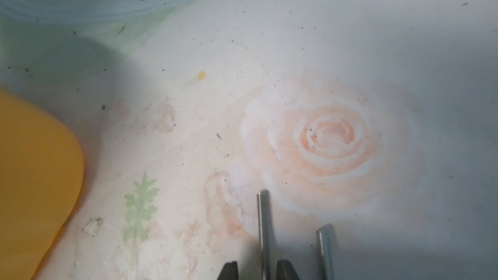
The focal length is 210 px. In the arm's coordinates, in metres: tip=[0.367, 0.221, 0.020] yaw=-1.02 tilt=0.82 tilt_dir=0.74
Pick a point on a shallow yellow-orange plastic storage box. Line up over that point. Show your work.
Shallow yellow-orange plastic storage box: pixel (12, 153)
Going straight down, the gripper lands at: (254, 266)
Gap right in the picture ≈ -0.100 m
Gap up in the picture ≈ 0.044 m
Picture right, in the arm's axes = (cos(yaw), sin(yaw)) = (cos(-1.02), sin(-1.02)) = (0.523, -0.852)
Picture up, in the arm's axes = (-sin(yaw), cos(yaw)) = (0.852, 0.523)
Move = gap right · picture right + gap up · picture up = -0.100 · (0.523, -0.852) + 0.044 · (0.852, 0.523) = (-0.015, 0.108) m
Target = tip + move = (0.367, 0.221) + (-0.015, 0.108) = (0.352, 0.329) m
Distance to move = √((-0.015)² + 0.108²) = 0.109 m
Lined up already (within 0.02 m)? 0.109 ≥ 0.02, so no
